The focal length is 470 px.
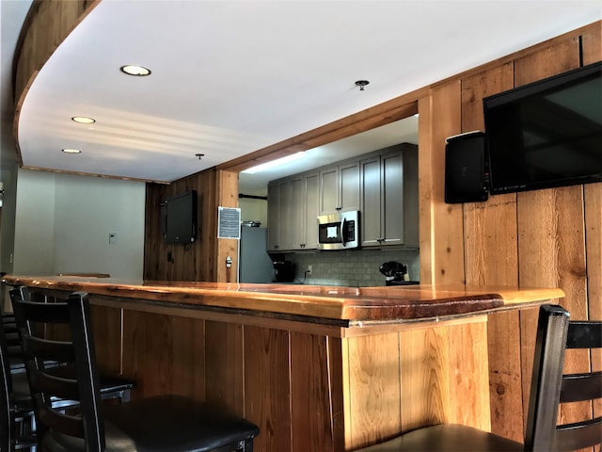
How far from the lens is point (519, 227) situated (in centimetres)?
238

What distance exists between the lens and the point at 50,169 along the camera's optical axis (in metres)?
5.34

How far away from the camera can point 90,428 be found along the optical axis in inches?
38.7

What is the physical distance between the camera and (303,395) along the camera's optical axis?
117 cm

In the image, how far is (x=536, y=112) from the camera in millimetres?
2219

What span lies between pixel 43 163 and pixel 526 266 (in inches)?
190

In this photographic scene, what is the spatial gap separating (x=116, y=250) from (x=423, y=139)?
16.7 ft

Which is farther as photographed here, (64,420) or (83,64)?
(83,64)

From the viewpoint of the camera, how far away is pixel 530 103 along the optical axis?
2242mm

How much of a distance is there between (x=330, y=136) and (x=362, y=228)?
1.42m

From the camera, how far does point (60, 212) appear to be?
20.2ft

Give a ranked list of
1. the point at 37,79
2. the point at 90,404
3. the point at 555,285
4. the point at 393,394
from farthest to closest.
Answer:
the point at 37,79 → the point at 555,285 → the point at 393,394 → the point at 90,404

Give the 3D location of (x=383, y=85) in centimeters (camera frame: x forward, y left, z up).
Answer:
(285, -50, 85)

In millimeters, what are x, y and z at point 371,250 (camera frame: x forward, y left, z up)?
(5234, -779, -277)

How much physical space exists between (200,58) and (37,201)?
4.52 m

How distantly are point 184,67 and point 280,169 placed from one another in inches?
121

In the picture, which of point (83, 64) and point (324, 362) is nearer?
point (324, 362)

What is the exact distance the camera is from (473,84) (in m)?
2.62

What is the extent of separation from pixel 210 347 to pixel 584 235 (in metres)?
1.71

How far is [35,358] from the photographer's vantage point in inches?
46.3

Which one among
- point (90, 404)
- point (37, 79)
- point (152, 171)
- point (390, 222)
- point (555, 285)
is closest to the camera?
point (90, 404)

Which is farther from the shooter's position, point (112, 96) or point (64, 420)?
point (112, 96)

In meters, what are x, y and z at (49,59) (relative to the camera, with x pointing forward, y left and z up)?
(2.41, 1.29, 0.85)
